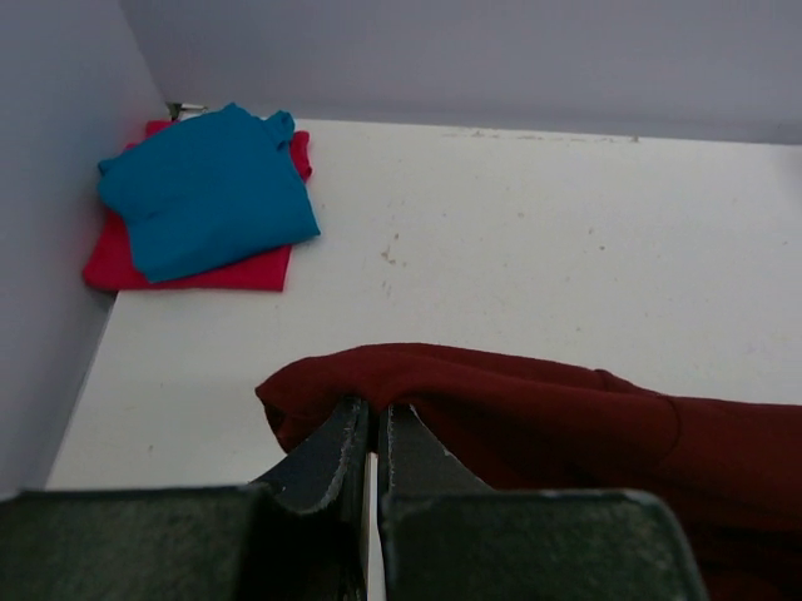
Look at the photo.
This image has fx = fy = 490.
For the teal shirt near column 206, row 188, the width is 0.196 m.
The distance between the camera and the red-pink shirt near column 239, row 268 comes out to 0.544 m.
The teal shirt near column 206, row 188 sits 0.542 m from the camera.
